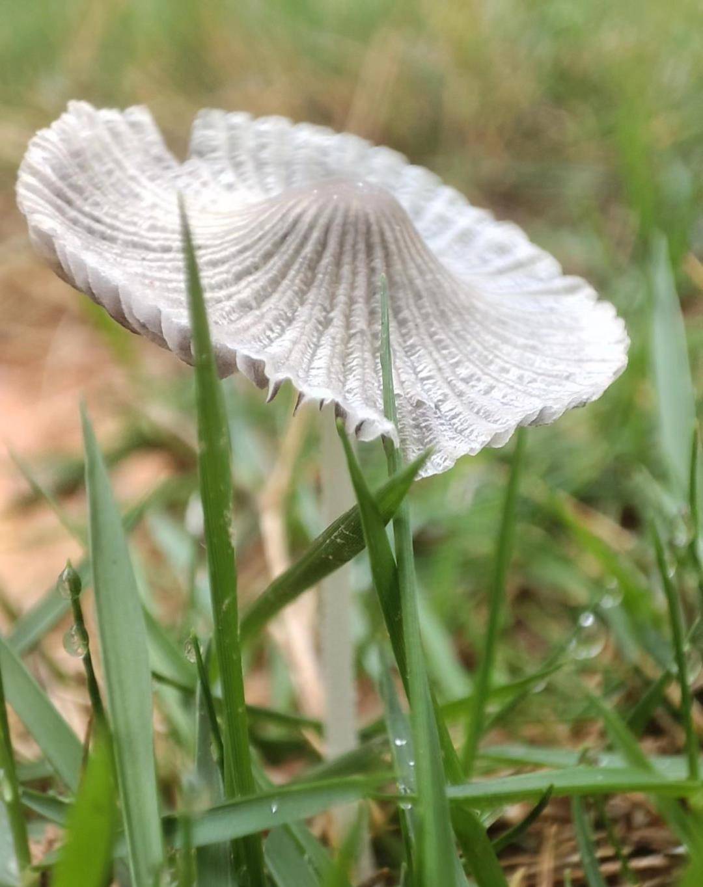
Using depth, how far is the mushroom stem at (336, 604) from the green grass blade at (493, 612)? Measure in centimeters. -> I'd say 0.8 cm.
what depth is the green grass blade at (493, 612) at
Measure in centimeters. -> Estimated at 6.8 cm.
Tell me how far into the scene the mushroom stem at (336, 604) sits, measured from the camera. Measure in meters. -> Depth: 0.070 m.
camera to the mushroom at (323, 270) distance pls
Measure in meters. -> 0.066 m.
